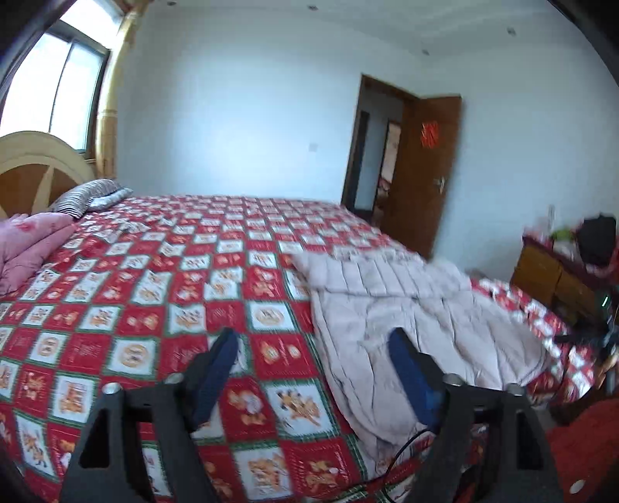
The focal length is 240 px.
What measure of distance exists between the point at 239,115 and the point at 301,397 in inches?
93.83

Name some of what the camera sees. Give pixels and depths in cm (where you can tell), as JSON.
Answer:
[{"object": "headboard", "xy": [35, 174]}, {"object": "large pale pink-grey quilted coat", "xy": [406, 310], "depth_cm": 44.7}, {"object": "cluttered wooden dresser", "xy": [549, 275]}, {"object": "red patterned bedspread", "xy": [155, 290], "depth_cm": 42.3}, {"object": "striped pillow", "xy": [85, 197]}, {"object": "folded pink quilt", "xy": [27, 248]}]

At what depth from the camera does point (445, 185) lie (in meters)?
2.110

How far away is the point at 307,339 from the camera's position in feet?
1.258

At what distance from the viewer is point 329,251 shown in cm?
76.7

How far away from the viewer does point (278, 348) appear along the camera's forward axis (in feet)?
1.160

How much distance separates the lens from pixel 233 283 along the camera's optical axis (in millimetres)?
503

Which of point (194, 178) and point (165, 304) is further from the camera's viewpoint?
point (194, 178)

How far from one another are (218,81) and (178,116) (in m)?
0.507

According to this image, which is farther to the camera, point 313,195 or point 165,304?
point 313,195

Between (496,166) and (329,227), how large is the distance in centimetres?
183.2

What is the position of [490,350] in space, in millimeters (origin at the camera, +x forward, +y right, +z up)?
(342, 340, -160)

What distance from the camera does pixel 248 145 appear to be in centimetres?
207.1

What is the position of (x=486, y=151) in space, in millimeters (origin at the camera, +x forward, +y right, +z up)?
(1622, 1647, 1086)

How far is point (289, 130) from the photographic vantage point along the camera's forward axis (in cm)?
212.0

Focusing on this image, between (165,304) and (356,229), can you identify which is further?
(356,229)

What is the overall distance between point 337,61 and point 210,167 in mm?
1773

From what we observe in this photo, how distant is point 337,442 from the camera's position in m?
0.231
